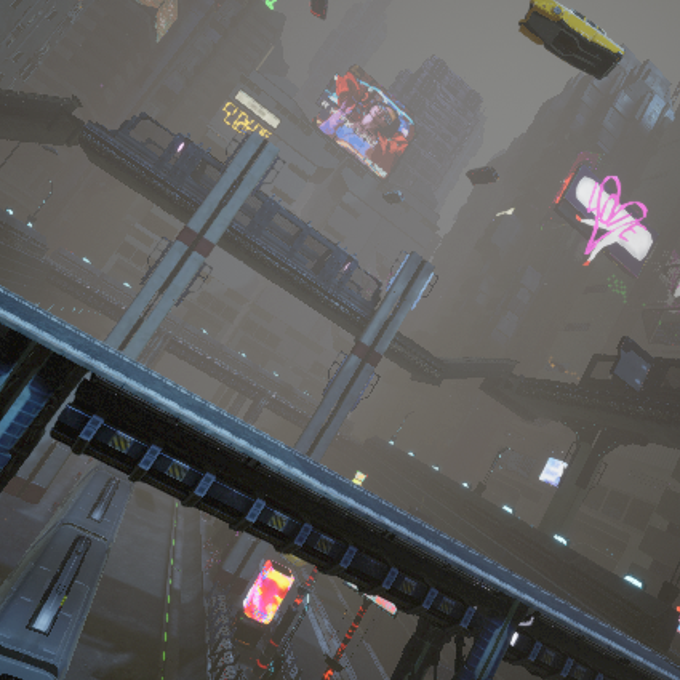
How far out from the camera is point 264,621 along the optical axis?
99.5ft

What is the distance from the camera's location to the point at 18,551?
27.0 meters

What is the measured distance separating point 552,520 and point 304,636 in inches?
742

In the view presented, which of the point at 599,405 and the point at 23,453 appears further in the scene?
the point at 599,405

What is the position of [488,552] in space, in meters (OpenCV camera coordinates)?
(10.28, 14.56, 34.54)

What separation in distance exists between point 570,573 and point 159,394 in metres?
27.1

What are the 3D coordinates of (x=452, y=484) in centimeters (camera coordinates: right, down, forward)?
(982, 1245, 4383)

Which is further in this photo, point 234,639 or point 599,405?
point 599,405

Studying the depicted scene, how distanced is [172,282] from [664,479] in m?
45.0

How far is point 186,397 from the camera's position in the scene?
14201 mm

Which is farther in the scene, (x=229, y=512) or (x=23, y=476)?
(x=23, y=476)

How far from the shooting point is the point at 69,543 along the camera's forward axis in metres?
20.9

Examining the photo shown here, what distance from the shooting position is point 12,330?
11000 mm

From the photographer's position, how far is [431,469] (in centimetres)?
4817

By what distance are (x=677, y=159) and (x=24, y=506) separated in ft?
260

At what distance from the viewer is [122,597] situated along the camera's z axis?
98.9ft

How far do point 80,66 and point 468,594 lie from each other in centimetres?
8987

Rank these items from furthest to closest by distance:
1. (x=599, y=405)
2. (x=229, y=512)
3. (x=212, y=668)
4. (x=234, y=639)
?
(x=599, y=405) → (x=234, y=639) → (x=212, y=668) → (x=229, y=512)

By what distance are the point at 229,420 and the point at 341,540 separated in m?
4.55

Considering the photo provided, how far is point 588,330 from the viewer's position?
6176cm

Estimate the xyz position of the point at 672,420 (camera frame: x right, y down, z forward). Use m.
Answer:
(19.46, 4.66, 28.52)

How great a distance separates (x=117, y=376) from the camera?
434 inches

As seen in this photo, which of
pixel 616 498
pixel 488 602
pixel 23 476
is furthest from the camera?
pixel 616 498
